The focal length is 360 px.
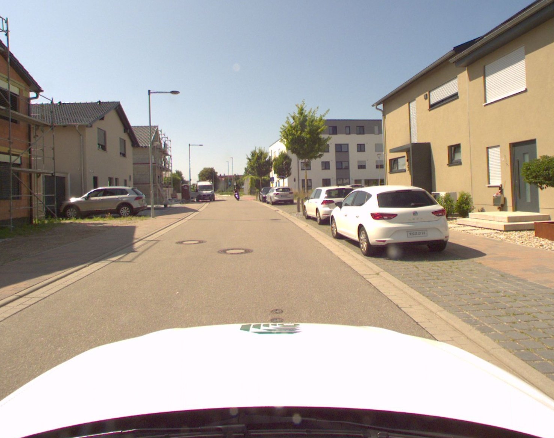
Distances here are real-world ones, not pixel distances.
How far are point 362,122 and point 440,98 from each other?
47118mm

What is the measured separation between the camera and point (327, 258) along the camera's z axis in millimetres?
7691

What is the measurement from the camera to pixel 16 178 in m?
12.5

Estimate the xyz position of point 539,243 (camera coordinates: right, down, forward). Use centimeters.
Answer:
(569, 50, 822)

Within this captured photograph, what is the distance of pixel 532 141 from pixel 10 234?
16848mm

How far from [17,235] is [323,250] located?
33.4 ft

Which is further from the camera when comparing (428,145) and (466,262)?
(428,145)

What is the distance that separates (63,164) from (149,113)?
6884 millimetres

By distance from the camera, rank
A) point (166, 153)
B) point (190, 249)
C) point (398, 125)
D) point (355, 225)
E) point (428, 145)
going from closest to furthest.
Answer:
point (355, 225) < point (190, 249) < point (428, 145) < point (398, 125) < point (166, 153)

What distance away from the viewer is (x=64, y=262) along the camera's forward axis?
7.39 metres

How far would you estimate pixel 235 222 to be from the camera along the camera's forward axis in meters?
16.1

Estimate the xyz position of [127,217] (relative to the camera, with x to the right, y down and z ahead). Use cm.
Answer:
(-733, -8, 1769)

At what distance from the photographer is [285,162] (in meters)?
49.7

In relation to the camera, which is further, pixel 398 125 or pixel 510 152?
pixel 398 125

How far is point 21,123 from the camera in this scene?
14300 millimetres

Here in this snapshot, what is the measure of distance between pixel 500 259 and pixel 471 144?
8.40m

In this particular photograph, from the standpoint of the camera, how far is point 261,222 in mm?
16060

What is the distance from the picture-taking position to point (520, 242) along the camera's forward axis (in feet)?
27.7

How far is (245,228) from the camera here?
13.7 metres

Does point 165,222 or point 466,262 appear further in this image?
point 165,222

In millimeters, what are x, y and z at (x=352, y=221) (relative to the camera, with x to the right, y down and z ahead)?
(1736, 27, 8626)

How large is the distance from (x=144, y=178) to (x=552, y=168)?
35256mm

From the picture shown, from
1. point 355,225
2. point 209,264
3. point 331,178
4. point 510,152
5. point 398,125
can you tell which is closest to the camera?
point 209,264
